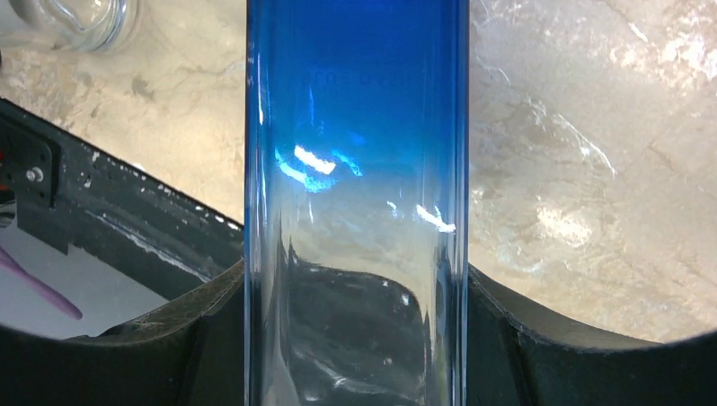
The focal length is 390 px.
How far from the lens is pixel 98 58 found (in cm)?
31.5

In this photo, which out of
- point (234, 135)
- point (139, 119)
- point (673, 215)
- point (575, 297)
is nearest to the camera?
point (673, 215)

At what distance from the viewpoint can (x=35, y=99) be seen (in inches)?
13.73

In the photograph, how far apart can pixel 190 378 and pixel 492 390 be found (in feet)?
0.21

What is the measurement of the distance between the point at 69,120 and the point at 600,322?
45.6cm

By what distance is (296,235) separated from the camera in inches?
4.05

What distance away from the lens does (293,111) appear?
101mm

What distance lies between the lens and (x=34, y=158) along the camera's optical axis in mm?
357

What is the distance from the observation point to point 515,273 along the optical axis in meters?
0.27

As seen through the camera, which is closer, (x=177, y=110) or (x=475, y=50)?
(x=475, y=50)

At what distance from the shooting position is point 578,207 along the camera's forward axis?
0.24m

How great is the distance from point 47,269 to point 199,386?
45.4 centimetres

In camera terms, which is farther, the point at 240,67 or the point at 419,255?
the point at 240,67

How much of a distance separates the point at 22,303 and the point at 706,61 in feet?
2.13

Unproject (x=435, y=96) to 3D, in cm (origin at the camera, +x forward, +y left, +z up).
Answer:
(10.0, -2.0, 2.7)

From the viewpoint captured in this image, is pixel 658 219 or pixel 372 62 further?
pixel 658 219

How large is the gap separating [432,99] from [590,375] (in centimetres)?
7.0

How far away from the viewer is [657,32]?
0.664ft

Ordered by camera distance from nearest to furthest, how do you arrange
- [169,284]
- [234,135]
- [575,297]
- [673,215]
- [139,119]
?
[673,215] → [575,297] → [234,135] → [139,119] → [169,284]

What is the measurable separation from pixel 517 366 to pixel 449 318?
0.03m

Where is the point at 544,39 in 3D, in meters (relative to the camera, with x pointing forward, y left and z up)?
(0.219, -0.104, 0.092)

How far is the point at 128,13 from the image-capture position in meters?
0.29

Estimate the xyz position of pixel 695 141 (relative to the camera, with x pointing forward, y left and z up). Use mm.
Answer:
(212, -186, 34)
